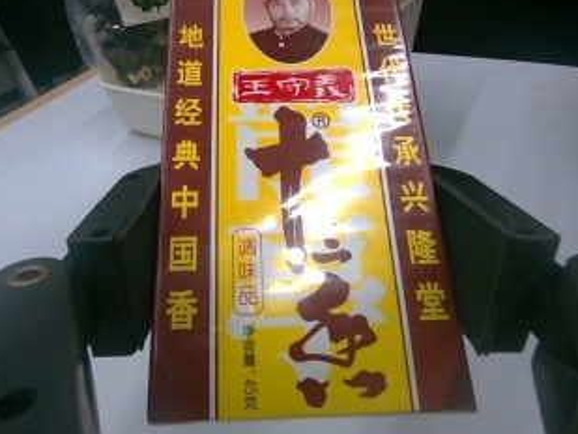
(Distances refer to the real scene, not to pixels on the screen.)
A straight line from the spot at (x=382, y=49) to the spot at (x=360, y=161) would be 1 inch long.
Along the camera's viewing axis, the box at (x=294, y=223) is 3 inches out.
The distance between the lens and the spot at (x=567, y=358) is 2 inches.
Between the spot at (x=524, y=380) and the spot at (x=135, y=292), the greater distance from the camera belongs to the spot at (x=524, y=380).
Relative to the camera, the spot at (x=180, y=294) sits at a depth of 3 inches.
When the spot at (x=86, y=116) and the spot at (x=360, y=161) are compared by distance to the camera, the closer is the spot at (x=360, y=161).
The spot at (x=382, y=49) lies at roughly 4 inches from the camera.
